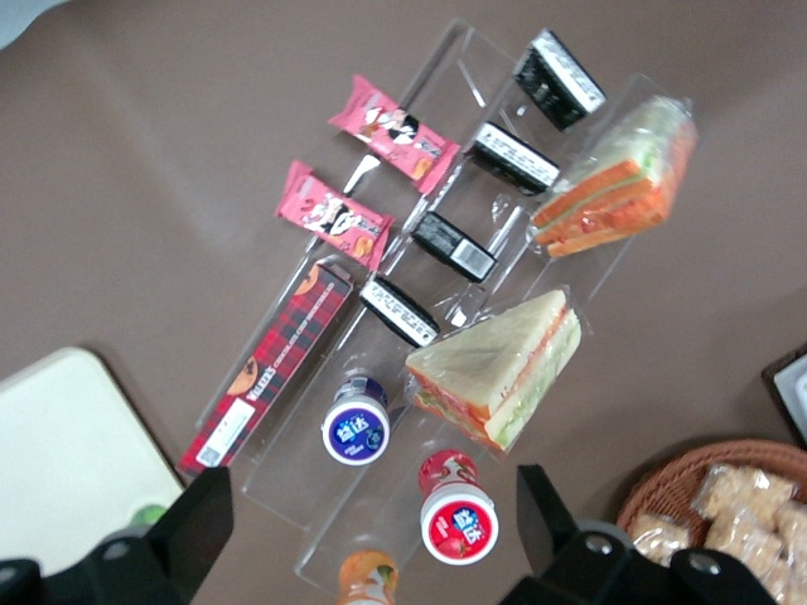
(1) how far left or right do the fingers have to go to be in line with the red-lidded jar located at (459,514)
Measure in meters. Positive means left.
Solution: -0.044
(2) If you want to line up with the blue-lidded jar located at (357,429), is it a left or a right move?
Solution: left
(3) Up or down relative to the camera picture to get the arm pointing at the red-lidded jar located at (459,514)?
Solution: down
